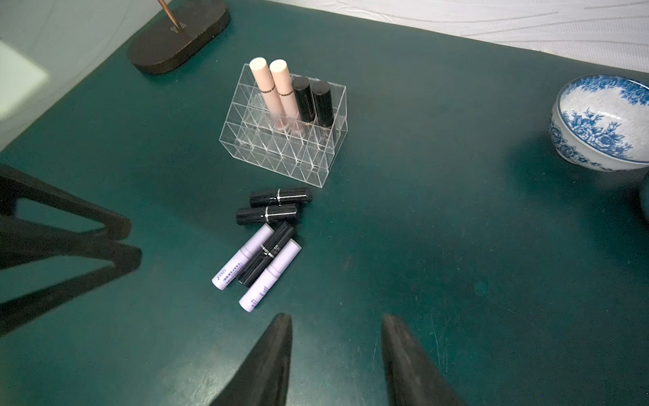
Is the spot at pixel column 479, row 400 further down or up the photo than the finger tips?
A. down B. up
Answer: A
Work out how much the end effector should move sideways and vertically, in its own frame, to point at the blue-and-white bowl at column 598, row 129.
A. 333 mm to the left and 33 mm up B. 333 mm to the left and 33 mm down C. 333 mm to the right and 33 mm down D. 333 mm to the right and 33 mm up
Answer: D
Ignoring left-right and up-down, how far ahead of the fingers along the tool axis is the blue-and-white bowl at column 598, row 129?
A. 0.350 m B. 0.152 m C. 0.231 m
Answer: C
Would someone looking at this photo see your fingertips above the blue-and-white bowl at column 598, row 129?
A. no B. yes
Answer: A
